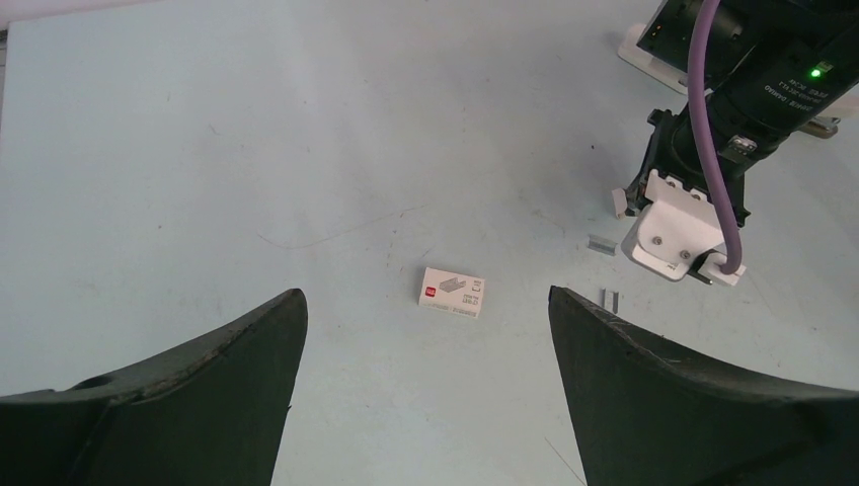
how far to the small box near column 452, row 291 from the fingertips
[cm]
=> 23.8 cm
